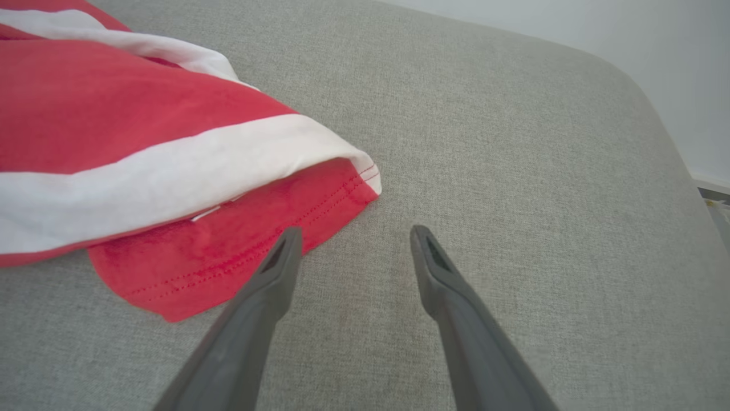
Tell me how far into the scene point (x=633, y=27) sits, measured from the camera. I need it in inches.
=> Around 15.3 in.
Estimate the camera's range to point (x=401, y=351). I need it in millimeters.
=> Point (x=401, y=351) sits about 139 mm away.
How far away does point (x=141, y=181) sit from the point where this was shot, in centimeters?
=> Its depth is about 11.5 cm.
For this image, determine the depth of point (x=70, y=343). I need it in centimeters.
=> Approximately 12.1 cm.
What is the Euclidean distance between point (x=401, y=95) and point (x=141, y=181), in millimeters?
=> They're about 174 mm apart.
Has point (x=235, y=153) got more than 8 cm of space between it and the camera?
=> yes
